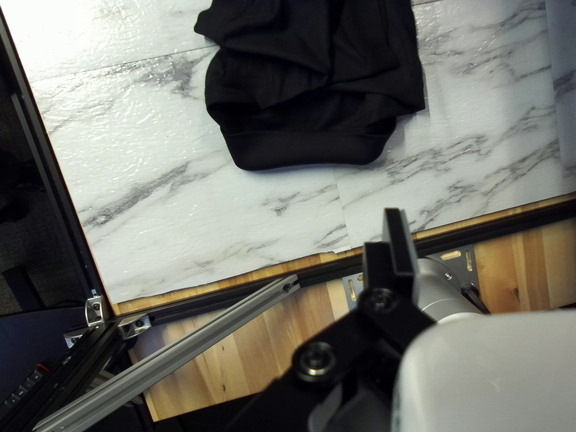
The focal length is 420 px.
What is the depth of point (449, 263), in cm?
57.7
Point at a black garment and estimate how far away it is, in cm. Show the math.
Pixel: (314, 72)
Endpoints: (206, 86), (421, 74)
Size in pixels = sqrt((421 - 206)**2 + (86 - 74)**2) = 215 px
Real size ~ 25.1 cm
Distance = focal length * real size / size in pixels = 420 * 25.1 / 215 = 49.0 cm
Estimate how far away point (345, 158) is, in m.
0.500
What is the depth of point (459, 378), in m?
0.067
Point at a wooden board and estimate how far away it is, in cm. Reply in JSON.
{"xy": [549, 266], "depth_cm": 61.1}
